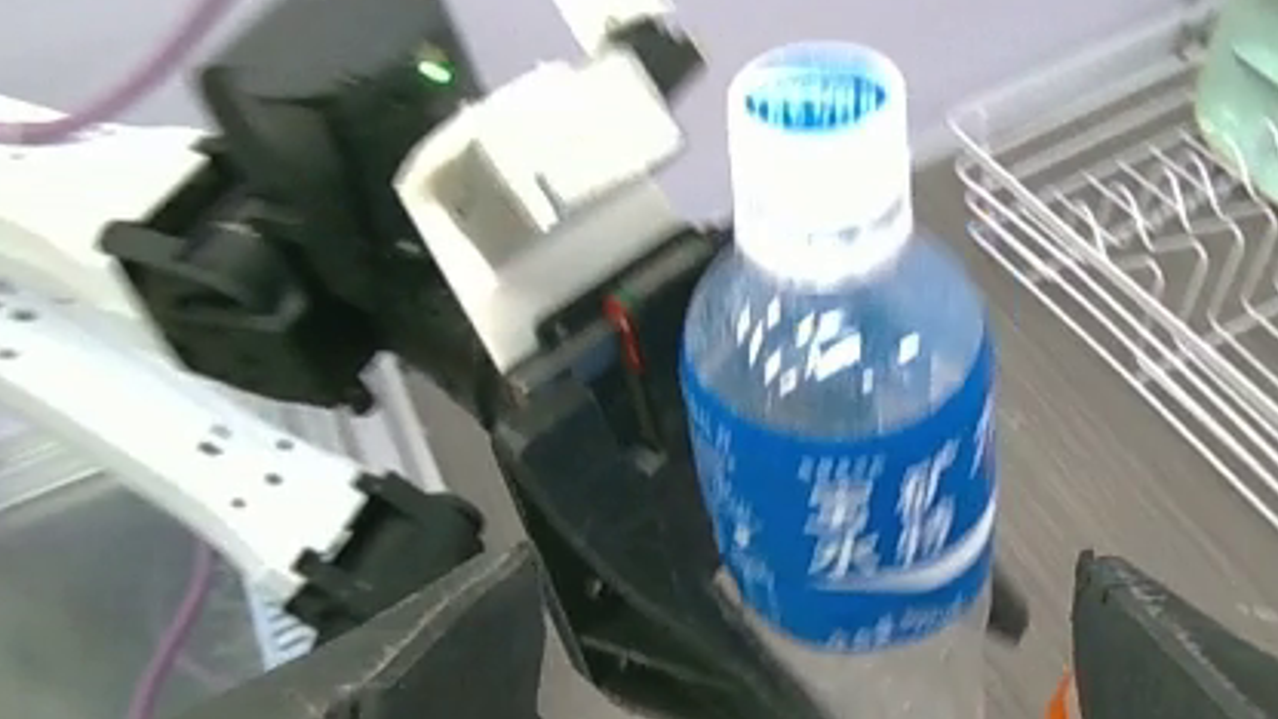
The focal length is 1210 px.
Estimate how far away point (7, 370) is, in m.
0.481
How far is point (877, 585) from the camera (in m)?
0.235
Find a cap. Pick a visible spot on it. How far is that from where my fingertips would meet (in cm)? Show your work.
Where the fingertips would meet: at (799, 574), depth ≈ 14.9 cm
Cap: at (821, 152), depth ≈ 18.2 cm
Forward = object depth - fingertip depth = 18.2 - 14.9 = 3.3 cm
Right of the fingertips ≈ 0.3 cm
Down from the fingertips ≈ -6.0 cm
Distance = √(forward² + right² + down²) = √(3.3² + 0.3² + (-6.0)²) = 6.9 cm
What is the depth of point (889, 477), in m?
0.215
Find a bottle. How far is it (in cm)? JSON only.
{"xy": [834, 345], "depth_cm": 20.4}
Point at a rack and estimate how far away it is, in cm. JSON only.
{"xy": [1236, 324], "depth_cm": 77.7}
